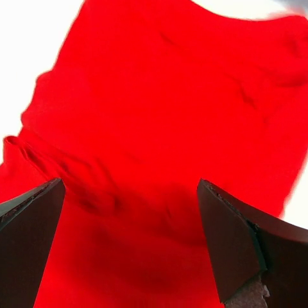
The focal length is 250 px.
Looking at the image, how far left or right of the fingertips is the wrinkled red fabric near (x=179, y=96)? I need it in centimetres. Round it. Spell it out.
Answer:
Four centimetres to the right
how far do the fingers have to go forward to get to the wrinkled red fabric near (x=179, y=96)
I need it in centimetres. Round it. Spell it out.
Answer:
Eleven centimetres
